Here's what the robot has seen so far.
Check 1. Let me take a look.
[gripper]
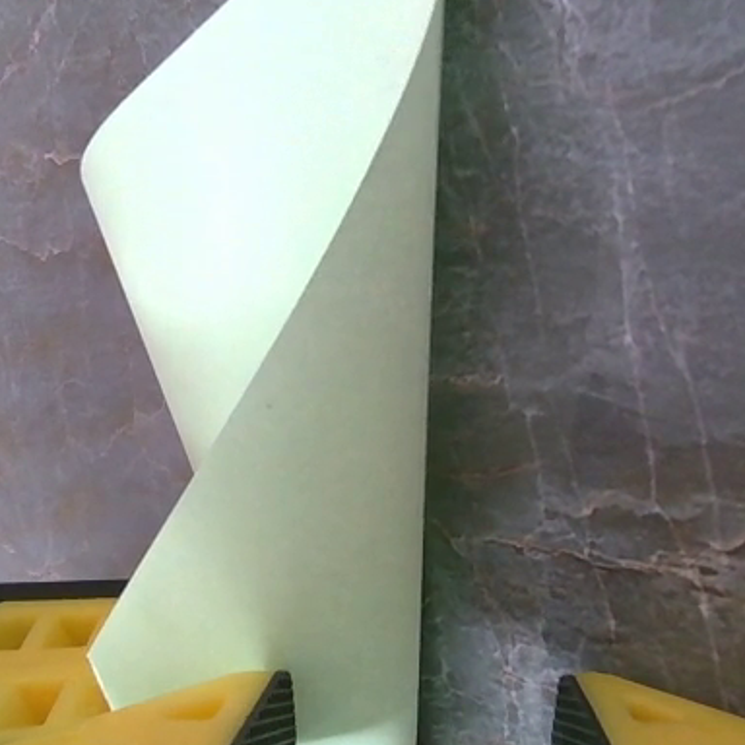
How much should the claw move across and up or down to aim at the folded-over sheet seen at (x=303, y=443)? 1.4 centimeters left, 3.1 centimeters up
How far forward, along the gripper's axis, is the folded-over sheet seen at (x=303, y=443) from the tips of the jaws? about 1.0 centimeters
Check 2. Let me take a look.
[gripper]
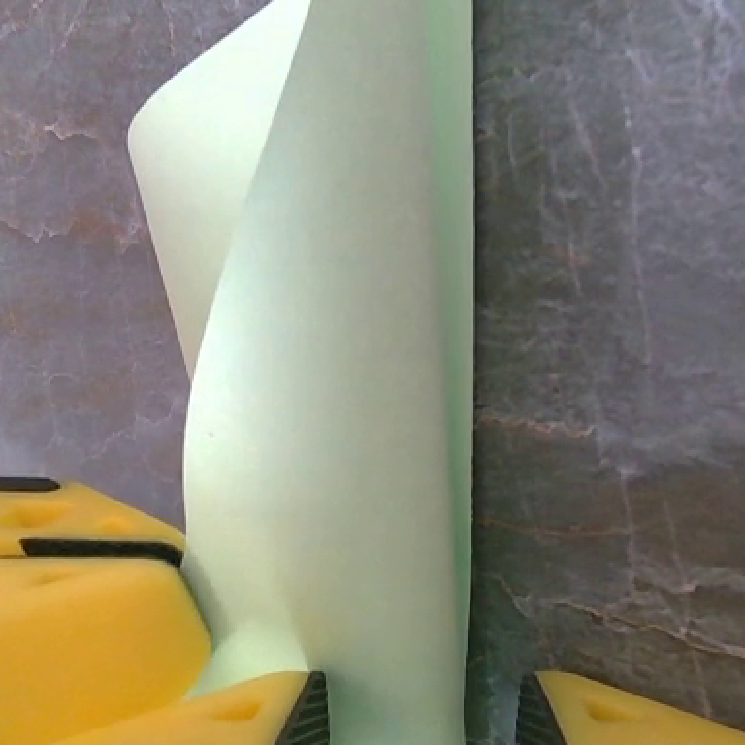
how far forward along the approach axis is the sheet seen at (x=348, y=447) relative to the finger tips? about 1.1 centimeters
